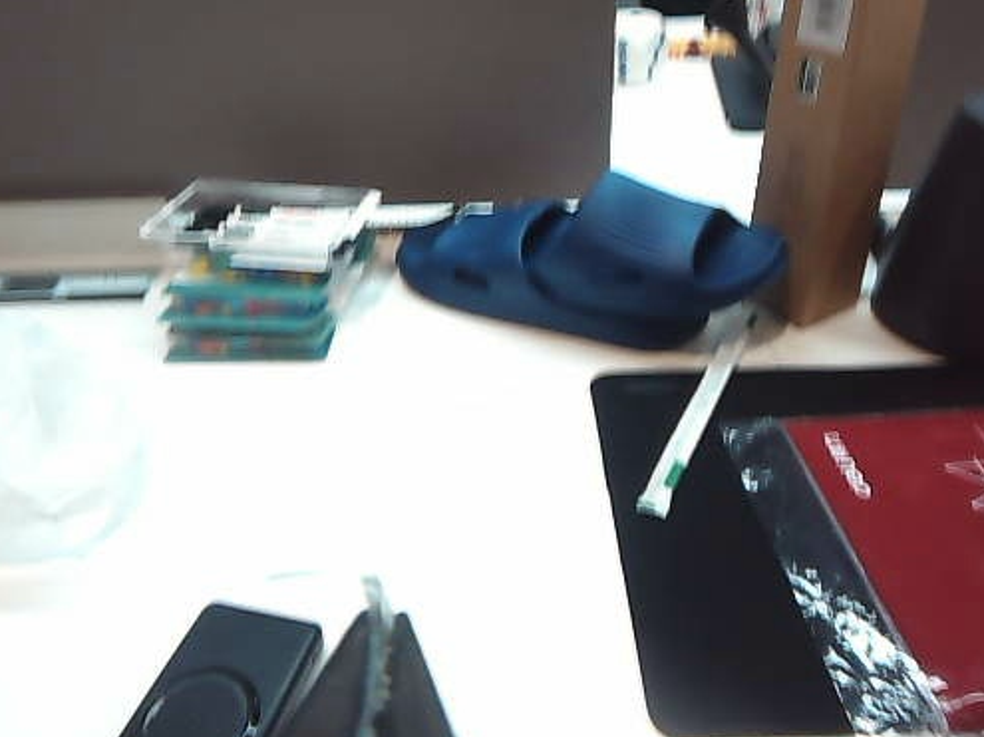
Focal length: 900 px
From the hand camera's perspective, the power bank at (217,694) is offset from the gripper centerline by 31.3 cm down.
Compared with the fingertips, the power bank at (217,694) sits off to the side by 11.4 cm to the left.
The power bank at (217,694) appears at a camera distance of 43.4 cm.
